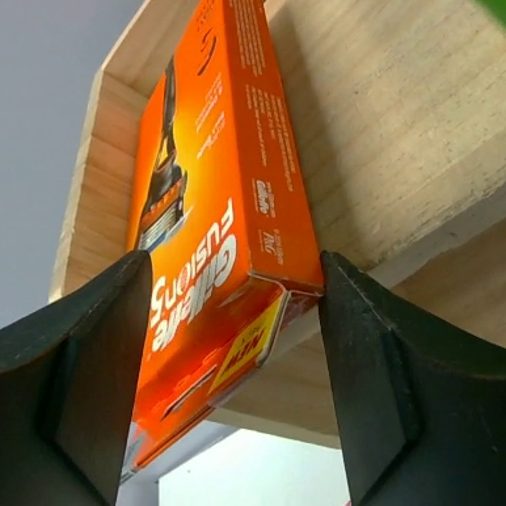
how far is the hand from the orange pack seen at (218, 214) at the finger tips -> 0.5 inches
